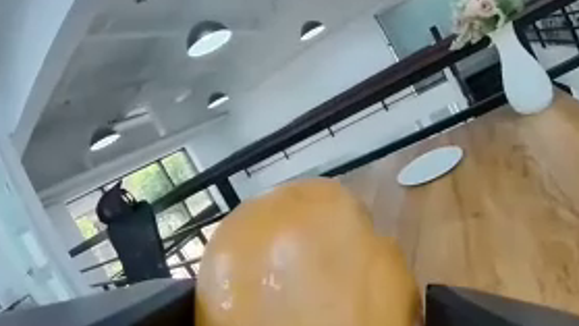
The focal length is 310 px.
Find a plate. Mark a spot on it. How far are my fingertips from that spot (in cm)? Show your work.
Where the fingertips would meet: pixel (291, 283), depth ~ 10.7 cm
Plate: pixel (430, 165), depth ~ 67.8 cm
Forward = object depth - fingertip depth = 67.8 - 10.7 = 57.1 cm
Right of the fingertips ~ 27.4 cm
Down from the fingertips ~ 1.4 cm
Total distance = sqrt(forward**2 + right**2 + down**2) = sqrt(57.1**2 + 27.4**2 + 1.4**2) = 63.3 cm
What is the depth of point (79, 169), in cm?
528.9
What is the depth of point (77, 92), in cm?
509.2
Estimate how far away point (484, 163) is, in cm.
55.7
